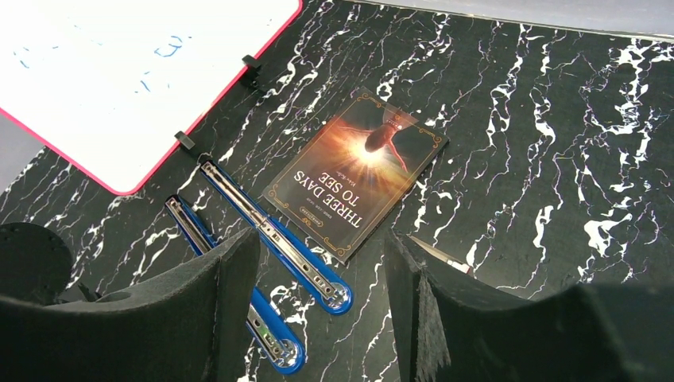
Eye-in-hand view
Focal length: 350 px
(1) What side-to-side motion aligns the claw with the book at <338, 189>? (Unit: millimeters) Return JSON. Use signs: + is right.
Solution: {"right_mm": 11}
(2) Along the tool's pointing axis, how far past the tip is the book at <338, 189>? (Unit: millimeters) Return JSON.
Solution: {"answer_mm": 207}
